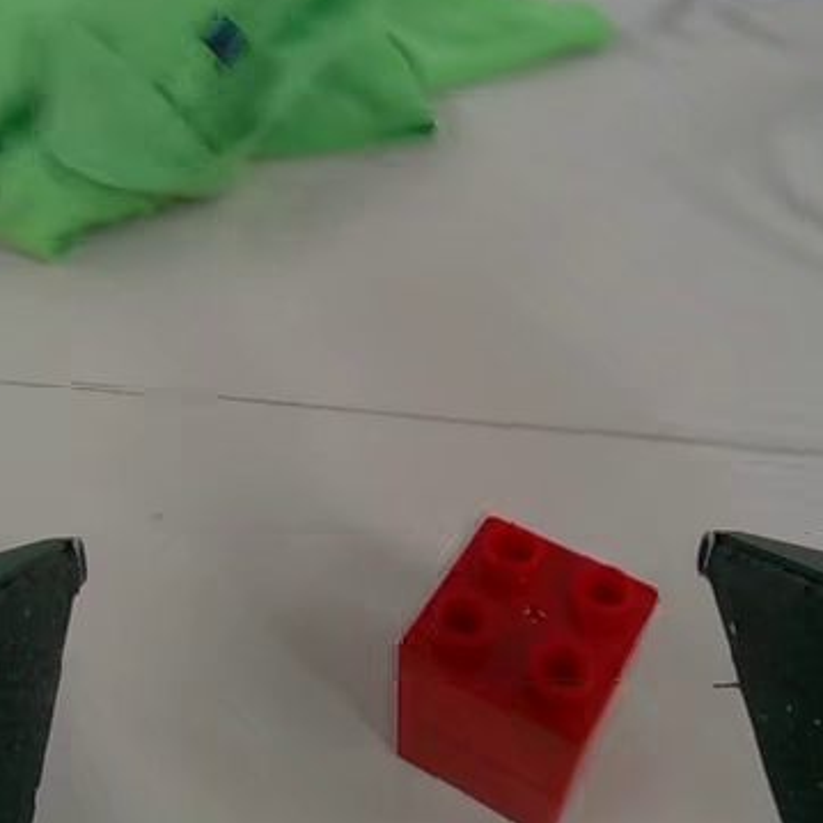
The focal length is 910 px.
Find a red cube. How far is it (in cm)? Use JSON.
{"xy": [526, 665], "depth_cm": 13.7}
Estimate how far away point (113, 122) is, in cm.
27.2
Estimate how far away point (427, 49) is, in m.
0.318
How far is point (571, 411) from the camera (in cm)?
22.2
